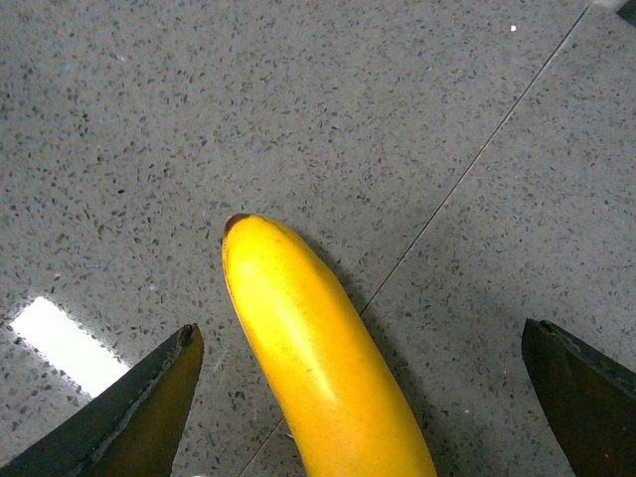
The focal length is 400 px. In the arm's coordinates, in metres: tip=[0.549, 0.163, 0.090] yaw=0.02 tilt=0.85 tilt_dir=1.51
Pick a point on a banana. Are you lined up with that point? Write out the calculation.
Banana: pixel (313, 357)
Where the gripper would land if lowered vertically: (337, 339)
Gap right in the picture ≈ -0.007 m
Gap up in the picture ≈ -0.005 m
Picture right, in the arm's axes = (cos(yaw), sin(yaw)) = (cos(0.02), sin(0.02)) = (1.000, 0.020)
Picture up, in the arm's axes = (-sin(yaw), cos(yaw)) = (-0.020, 1.000)
Move = gap right · picture right + gap up · picture up = -0.007 · (1.000, 0.020) + (-0.005) · (-0.020, 1.000) = (-0.007, -0.005) m
Target = tip + move = (0.549, 0.163) + (-0.007, -0.005) = (0.542, 0.158) m
Distance to move = √((-0.007)² + (-0.005)²) = 0.009 m
Lined up (within 0.02 m)? 0.009 < 0.02, so yes
